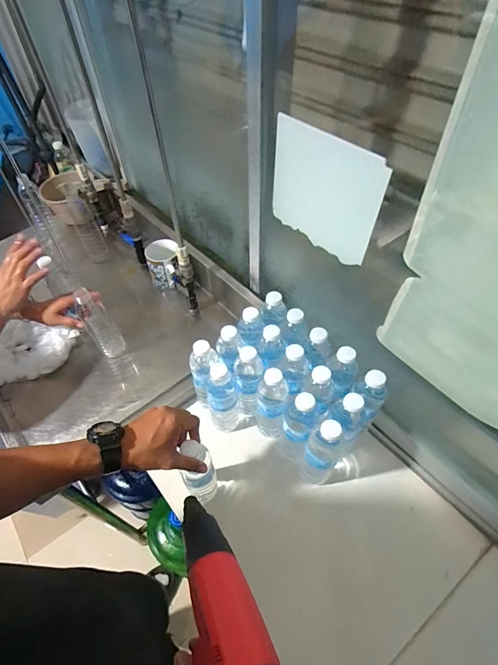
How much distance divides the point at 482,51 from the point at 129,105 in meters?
1.028

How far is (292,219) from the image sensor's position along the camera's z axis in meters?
0.659

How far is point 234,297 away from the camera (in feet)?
2.976

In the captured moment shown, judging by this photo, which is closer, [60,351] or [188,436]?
[188,436]

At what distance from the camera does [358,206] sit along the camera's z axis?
0.538 meters

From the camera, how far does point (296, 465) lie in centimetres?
69.6

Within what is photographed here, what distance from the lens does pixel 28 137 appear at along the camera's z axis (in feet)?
4.404

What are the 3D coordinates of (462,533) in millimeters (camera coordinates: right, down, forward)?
(377, 368, 644)

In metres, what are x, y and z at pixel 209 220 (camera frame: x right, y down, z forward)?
(-0.110, -0.272, 0.953)

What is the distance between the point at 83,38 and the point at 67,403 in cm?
90.4

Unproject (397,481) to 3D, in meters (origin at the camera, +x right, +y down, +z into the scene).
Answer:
(0.281, 0.296, 0.695)

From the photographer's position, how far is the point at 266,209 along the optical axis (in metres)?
0.704

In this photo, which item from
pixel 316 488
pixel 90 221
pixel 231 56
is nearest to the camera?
pixel 316 488

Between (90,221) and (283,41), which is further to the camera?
(90,221)

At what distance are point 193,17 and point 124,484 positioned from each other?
122.5cm

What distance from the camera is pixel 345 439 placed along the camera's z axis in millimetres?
627

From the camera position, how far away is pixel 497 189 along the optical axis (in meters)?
0.409

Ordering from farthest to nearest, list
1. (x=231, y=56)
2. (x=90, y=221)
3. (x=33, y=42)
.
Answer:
(x=33, y=42)
(x=90, y=221)
(x=231, y=56)

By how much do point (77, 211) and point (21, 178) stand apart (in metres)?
0.165

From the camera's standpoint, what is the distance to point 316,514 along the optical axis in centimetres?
66.0

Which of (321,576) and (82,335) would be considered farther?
(82,335)

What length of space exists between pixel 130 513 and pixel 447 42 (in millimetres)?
1463

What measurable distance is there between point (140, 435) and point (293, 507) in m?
0.357
